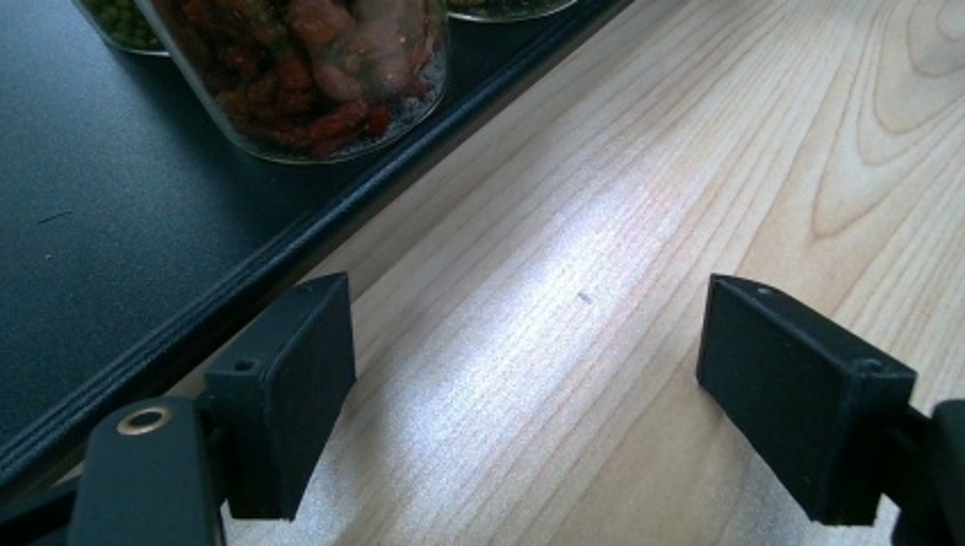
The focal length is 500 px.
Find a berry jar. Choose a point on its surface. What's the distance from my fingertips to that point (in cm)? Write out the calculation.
Where the fingertips would meet: at (524, 306), depth ≈ 11.4 cm
Berry jar: at (312, 73), depth ≈ 10.4 cm
Ahead = object depth − fingertip depth = 10.4 − 11.4 = -1.0 cm
Right of the fingertips ≈ -4.5 cm
Down from the fingertips ≈ -4.9 cm
Total distance = √(ahead² + right² + down²) = √((-1.0)² + (-4.5)² + (-4.9)²) = 6.7 cm
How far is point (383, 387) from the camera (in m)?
0.106
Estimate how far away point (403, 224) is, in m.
0.127
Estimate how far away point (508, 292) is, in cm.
11.6
